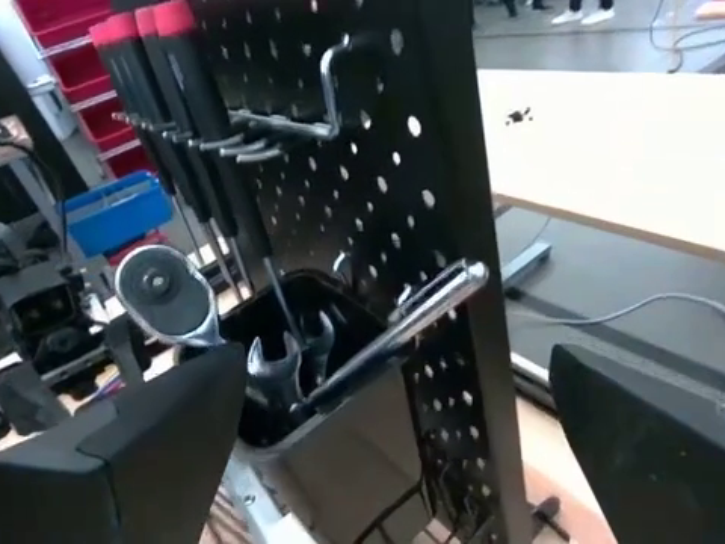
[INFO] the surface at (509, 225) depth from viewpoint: 2276 mm.
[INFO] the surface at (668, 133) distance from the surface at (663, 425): 1236 mm.
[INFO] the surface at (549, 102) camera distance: 1400 mm.
